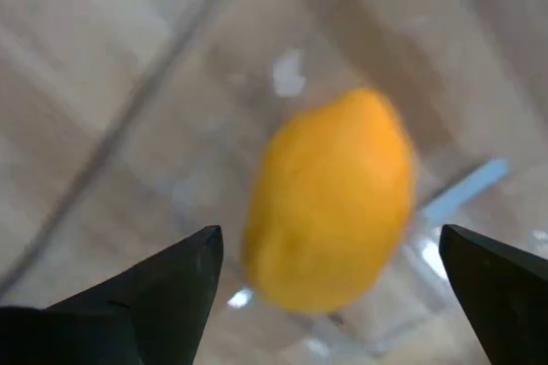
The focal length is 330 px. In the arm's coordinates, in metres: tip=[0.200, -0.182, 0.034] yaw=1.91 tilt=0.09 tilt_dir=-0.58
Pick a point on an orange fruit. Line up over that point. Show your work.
Orange fruit: at (329, 198)
Spot straight below the gripper: (338, 240)
Gap right in the image ≈ -0.004 m
Gap up in the image ≈ 0.019 m
Image right, in the arm's axes = (cos(yaw), sin(yaw)) = (cos(1.91), sin(1.91)) = (-0.333, 0.943)
Image up, in the arm's axes = (-sin(yaw), cos(yaw)) = (-0.943, -0.333)
Move = gap right * image right + gap up * image up = -0.004 * (-0.333, 0.943) + 0.019 * (-0.943, -0.333) = (-0.017, -0.010) m
New position = tip + move = (0.200, -0.182) + (-0.017, -0.010) = (0.183, -0.192) m
Distance to move = sqrt((-0.017)^2 + (-0.010)^2) = 0.01972 m
Lined up before the move (within 0.02 m)? 0.01972 < 0.02, so yes
